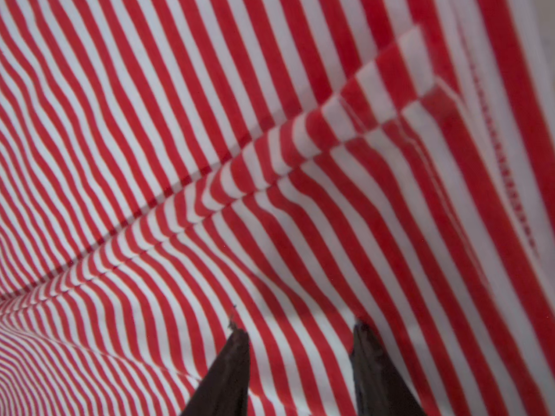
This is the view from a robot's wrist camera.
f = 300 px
Q: in the end effector's frame, how should the end effector translate to align with the striped cloth near (210,123)? [cm] Round it.
Move 3 centimetres left and 6 centimetres up to align with the striped cloth near (210,123).
Work out how far the striped cloth near (210,123) is from the camera's viewpoint. [cm] Round it.
It's about 9 centimetres away.
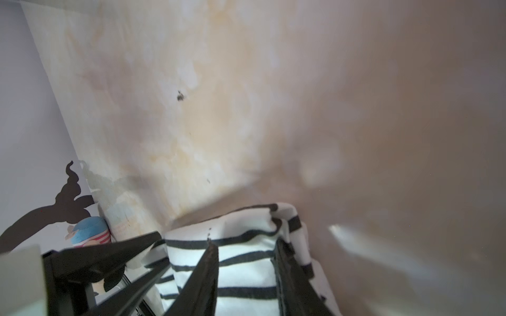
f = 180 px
Work out how far the striped cloth near (245,233) is from the camera's viewpoint. [cm] Round it.
It's about 10 centimetres away.
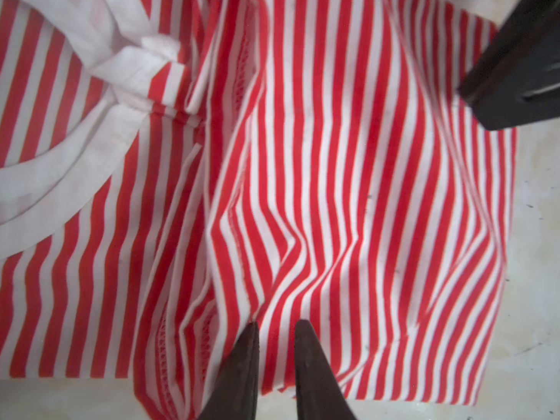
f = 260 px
Work out how far the cloth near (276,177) is from the camera's viewpoint. [cm] Round it.
It's about 11 centimetres away.
